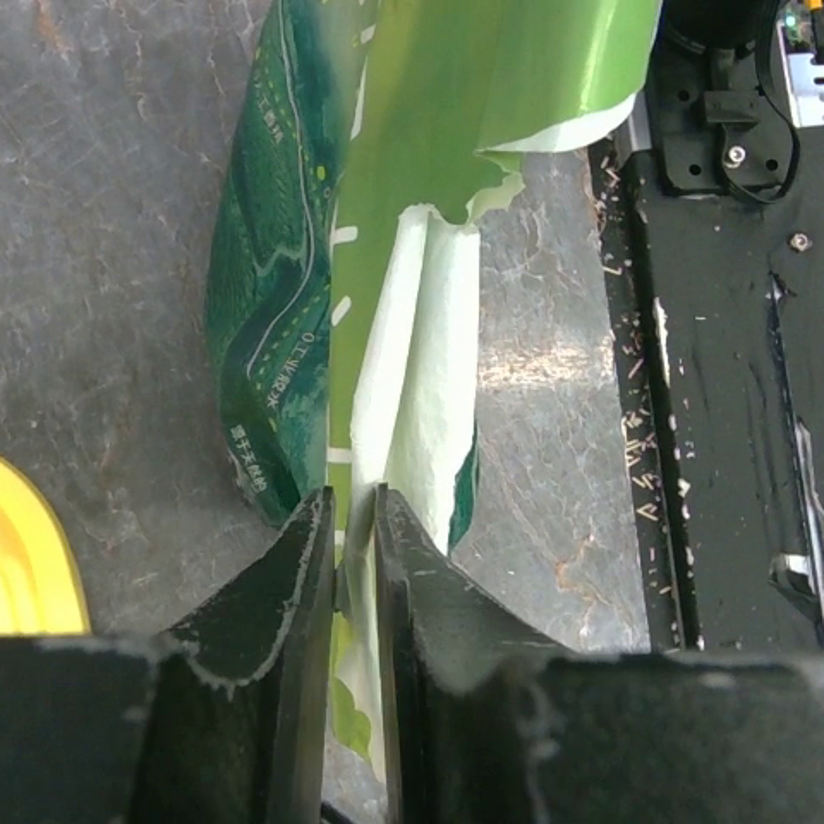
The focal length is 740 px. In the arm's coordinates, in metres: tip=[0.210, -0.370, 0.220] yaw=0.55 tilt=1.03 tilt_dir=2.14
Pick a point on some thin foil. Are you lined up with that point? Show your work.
Thin foil: at (287, 311)
Where the gripper would land if lowered straight down: (355, 506)
Offset right in the picture ~ -0.024 m
Offset up in the picture ~ 0.063 m
Picture right, in the arm's axes = (cos(yaw), sin(yaw)) = (cos(0.55), sin(0.55)) = (0.853, 0.523)
Picture up, in the arm's axes = (-sin(yaw), cos(yaw)) = (-0.523, 0.853)
Move = offset right * picture right + offset up * picture up = -0.024 * (0.853, 0.523) + 0.063 * (-0.523, 0.853) = (-0.053, 0.041) m
New position = tip + move = (0.210, -0.370) + (-0.053, 0.041) = (0.157, -0.329) m
Distance to move = sqrt((-0.053)**2 + 0.041**2) = 0.067 m
Lined up (within 0.02 m)? 0.067 >= 0.02, so no
